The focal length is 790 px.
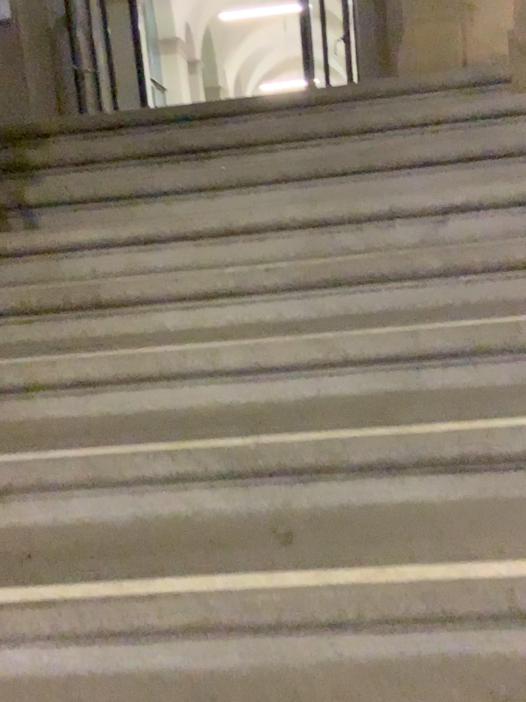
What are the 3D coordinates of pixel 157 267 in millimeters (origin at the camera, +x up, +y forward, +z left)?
(240, 2279, 302)

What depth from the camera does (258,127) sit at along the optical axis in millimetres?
3038

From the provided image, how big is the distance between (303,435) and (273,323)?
0.46m

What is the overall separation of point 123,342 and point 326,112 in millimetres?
1481

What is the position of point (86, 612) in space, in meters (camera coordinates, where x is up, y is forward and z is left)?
(-0.45, 1.35, 0.30)

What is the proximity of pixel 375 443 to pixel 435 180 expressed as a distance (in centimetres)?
122

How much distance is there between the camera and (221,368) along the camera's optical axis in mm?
1877

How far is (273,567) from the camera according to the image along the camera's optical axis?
4.48 feet

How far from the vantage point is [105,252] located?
240cm

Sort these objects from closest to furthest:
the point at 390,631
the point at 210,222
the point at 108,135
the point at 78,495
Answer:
the point at 390,631, the point at 78,495, the point at 210,222, the point at 108,135

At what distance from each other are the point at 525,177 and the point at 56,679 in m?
1.96

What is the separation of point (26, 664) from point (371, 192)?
1712mm

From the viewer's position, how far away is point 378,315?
78.1 inches

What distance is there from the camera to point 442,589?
1.27m

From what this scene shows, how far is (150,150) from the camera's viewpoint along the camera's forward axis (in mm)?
3082

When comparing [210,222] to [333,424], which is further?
[210,222]

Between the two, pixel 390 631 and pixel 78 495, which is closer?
pixel 390 631

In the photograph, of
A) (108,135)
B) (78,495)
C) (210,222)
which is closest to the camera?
(78,495)

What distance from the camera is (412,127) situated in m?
2.85

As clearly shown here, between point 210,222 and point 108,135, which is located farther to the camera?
point 108,135

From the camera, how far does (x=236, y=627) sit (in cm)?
133

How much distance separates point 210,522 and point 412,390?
0.54 m

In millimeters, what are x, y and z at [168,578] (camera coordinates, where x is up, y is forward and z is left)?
(-395, 1368, 164)
